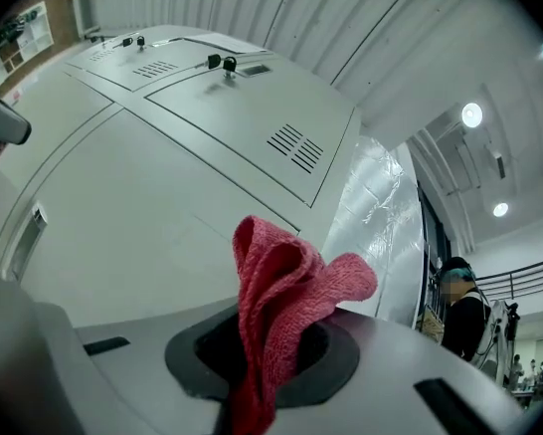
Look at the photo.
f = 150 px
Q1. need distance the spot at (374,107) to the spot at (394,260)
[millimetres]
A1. It's about 1316 mm.

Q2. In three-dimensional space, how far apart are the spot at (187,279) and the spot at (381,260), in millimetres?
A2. It comes to 358 mm.

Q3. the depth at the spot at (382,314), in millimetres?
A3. The camera is 238 mm from the spot at (382,314).

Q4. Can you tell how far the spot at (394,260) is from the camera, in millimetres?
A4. Its depth is about 300 mm.

